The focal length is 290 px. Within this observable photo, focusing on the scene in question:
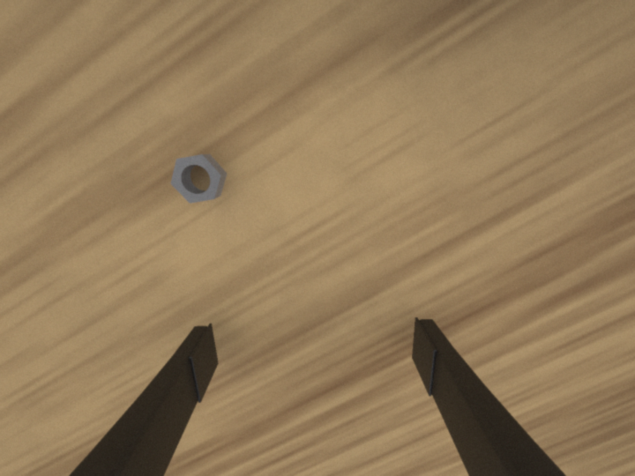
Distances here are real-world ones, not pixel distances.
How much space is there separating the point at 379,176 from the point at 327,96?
0.03m

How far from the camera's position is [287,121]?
0.09m

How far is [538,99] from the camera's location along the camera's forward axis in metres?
0.09

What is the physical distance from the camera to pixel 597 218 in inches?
3.81

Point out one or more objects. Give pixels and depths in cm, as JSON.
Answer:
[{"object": "nut", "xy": [187, 184], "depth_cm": 8.6}]

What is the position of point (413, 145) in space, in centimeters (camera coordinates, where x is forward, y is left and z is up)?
(8.8, -2.9, 2.8)

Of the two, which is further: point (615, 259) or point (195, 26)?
point (615, 259)

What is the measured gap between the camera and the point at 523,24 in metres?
0.08

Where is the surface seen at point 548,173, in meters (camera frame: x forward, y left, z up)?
(0.092, -0.073, 0.021)

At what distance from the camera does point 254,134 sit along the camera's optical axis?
0.284 feet

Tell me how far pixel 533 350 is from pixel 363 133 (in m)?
0.10

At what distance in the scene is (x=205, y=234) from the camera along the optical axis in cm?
9.5

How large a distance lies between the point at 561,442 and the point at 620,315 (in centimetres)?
6.3

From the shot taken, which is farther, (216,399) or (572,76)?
(216,399)

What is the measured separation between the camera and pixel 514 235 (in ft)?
0.32

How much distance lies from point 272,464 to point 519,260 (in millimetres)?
131

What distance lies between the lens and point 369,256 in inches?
3.89

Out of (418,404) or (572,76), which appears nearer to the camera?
(572,76)
